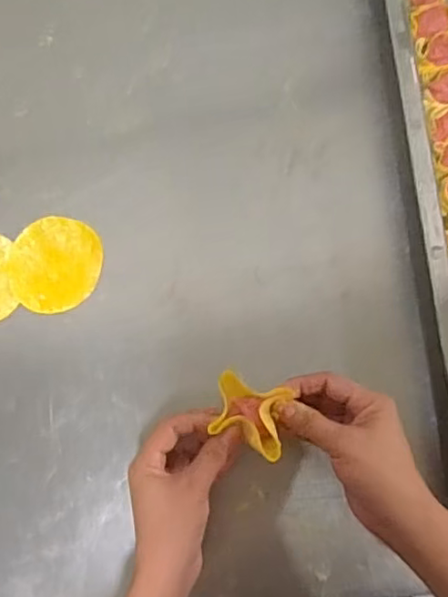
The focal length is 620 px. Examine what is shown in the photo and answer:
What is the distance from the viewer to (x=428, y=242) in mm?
487

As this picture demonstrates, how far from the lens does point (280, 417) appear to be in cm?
43.3

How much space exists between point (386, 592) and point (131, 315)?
11.89 inches

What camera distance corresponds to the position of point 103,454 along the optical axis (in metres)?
0.50

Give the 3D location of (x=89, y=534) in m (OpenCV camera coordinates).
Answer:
(-0.111, 0.196, 0.482)

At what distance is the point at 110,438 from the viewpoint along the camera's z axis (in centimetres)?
50.2

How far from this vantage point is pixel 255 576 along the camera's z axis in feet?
1.52

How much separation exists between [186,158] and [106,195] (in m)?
0.08

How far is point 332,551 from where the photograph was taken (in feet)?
1.55

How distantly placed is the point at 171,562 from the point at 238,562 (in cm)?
10.0

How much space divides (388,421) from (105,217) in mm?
296

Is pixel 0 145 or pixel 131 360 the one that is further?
pixel 0 145

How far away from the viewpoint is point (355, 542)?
476 millimetres

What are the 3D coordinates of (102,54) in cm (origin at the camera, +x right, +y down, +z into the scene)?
(-11.1, -21.2, 58.3)

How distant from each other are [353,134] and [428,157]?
0.266ft

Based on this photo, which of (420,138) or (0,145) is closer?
(420,138)

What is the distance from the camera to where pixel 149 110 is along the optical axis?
0.57 m

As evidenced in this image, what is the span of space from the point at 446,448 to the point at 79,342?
12.21 inches

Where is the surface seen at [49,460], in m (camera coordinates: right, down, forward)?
(-0.147, 0.138, 0.497)

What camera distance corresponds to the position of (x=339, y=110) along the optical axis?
56.6cm
